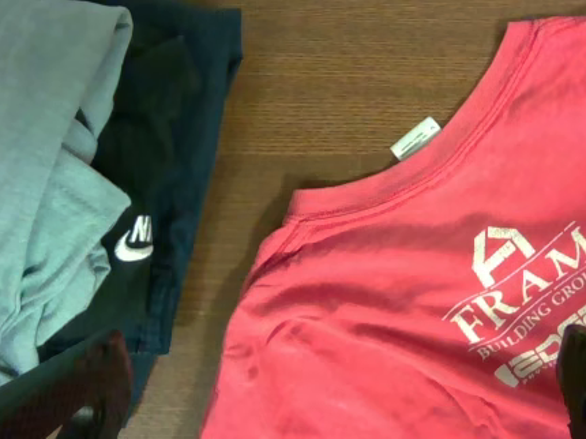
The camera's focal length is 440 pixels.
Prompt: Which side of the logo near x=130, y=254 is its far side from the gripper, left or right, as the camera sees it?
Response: left

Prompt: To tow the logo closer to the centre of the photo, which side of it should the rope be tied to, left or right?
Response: right

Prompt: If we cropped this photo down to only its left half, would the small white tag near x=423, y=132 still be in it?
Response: no

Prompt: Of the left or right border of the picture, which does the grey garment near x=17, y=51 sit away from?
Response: right

